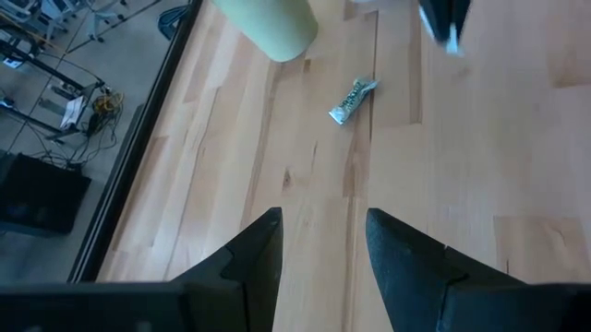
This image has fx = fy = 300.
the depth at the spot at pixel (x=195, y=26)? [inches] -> 21.6 inches.
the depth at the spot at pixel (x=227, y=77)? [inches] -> 16.6 inches.
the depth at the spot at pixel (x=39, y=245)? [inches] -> 88.5 inches.
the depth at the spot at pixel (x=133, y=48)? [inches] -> 114.6 inches.
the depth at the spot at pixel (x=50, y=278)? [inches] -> 78.4 inches.
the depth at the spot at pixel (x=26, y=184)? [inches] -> 76.5 inches.
